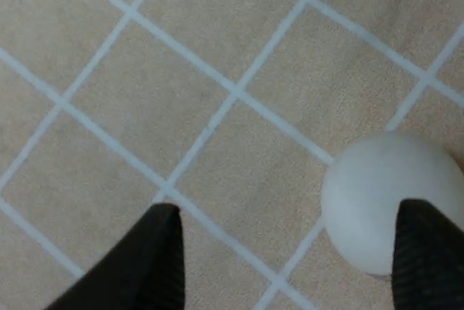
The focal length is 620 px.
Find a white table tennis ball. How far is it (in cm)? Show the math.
Pixel: (390, 168)
Opposite edges: (327, 232), (455, 163)
Size in pixels = sqrt((455 - 327)^2 + (232 - 163)^2) = 145 px
Physical size ≈ 3.8 cm
Depth = focal length * physical size / size in pixels = 620 * 3.8 / 145 = 16.2 cm
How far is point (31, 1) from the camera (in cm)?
22.6
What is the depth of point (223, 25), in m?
0.212
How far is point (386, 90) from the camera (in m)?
0.198
